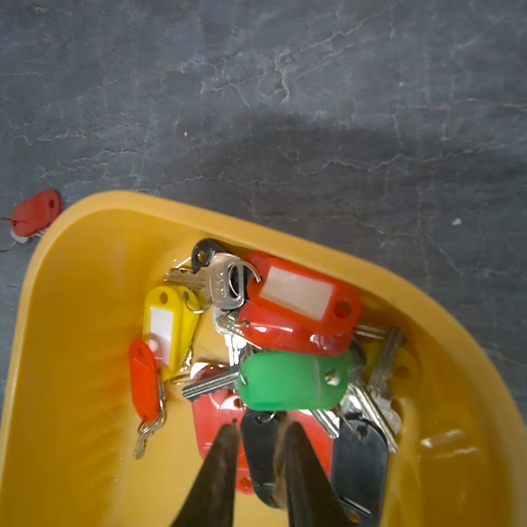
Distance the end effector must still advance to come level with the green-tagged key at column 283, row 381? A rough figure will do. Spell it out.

Three centimetres.

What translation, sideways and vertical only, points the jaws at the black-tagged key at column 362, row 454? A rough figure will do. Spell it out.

Four centimetres right, three centimetres down.

